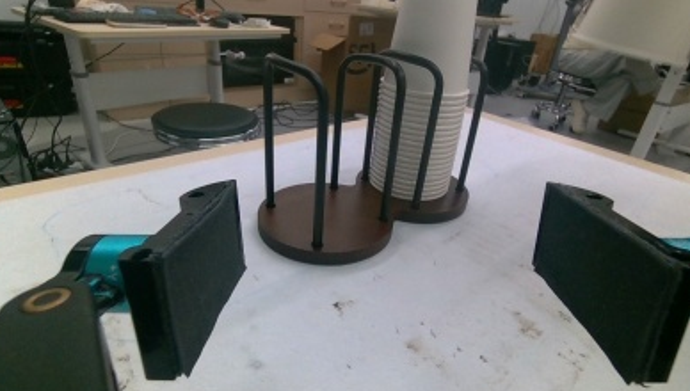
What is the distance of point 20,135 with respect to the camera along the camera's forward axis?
132.9 centimetres

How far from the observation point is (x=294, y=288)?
0.247 m

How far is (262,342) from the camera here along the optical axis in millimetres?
208

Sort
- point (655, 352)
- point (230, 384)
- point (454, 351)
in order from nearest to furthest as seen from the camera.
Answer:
point (655, 352)
point (230, 384)
point (454, 351)

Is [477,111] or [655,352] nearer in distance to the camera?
[655,352]

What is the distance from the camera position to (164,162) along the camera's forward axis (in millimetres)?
399

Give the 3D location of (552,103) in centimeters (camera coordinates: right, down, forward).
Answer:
(184.2, -81.3, 337.6)

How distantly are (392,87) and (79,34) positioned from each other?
120.3 cm

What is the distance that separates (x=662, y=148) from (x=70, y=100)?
3874mm

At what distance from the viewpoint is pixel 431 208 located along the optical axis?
331mm

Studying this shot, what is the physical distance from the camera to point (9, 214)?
0.296m

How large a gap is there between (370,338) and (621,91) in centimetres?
321.5

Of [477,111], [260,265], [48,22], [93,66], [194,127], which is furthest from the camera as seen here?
[93,66]

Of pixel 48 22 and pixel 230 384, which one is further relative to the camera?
pixel 48 22

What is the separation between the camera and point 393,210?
327 mm

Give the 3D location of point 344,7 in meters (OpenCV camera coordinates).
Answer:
(-0.004, -1.384, 2.853)

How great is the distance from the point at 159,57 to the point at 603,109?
295.9 centimetres

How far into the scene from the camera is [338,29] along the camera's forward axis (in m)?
2.901

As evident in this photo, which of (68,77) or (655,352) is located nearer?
(655,352)

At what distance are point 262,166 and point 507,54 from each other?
370.6cm

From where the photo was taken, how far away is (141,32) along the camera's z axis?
1266 mm

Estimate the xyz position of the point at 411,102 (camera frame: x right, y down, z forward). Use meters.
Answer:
(0.052, -0.073, 0.302)

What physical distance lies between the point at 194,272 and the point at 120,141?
7.414 ft
